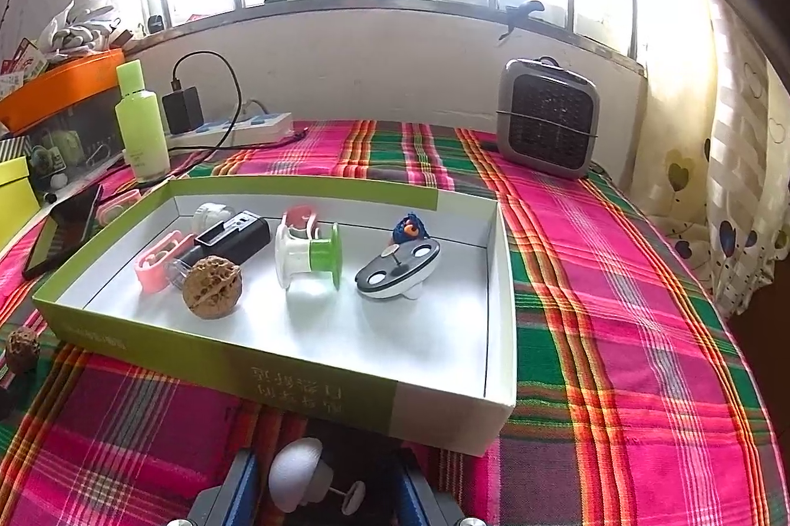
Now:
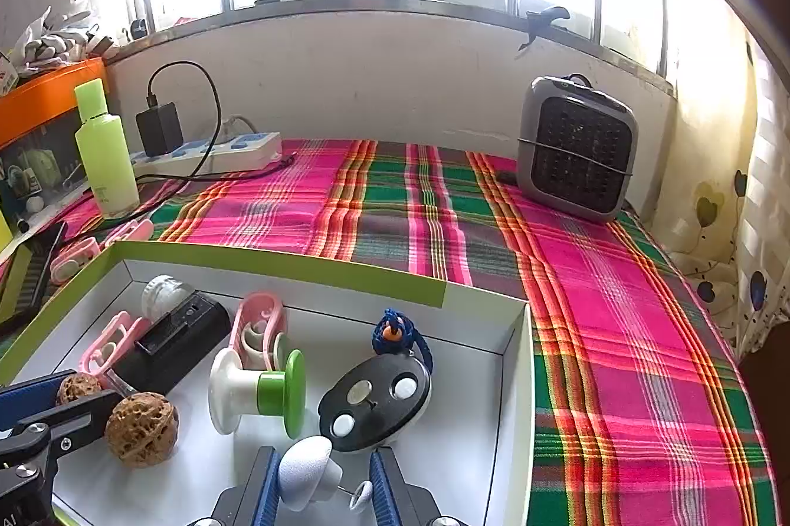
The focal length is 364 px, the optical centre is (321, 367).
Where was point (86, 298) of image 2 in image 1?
[139, 225]
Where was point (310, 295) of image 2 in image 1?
[338, 208]
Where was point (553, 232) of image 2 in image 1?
[529, 182]
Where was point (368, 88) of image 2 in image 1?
[367, 76]
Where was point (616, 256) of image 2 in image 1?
[585, 201]
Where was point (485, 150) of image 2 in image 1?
[471, 127]
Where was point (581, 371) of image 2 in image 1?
[552, 262]
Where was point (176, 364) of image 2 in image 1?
[235, 250]
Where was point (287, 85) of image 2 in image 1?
[294, 74]
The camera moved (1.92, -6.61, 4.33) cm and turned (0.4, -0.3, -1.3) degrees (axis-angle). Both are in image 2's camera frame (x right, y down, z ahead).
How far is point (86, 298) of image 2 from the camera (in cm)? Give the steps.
Same point in image 1: (139, 225)
Lens distortion: too large to triangulate
Estimated depth ≈ 19.0 cm
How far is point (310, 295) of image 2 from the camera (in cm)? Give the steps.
Same point in image 1: (338, 208)
Lens distortion: too large to triangulate
Estimated depth ≈ 17.7 cm
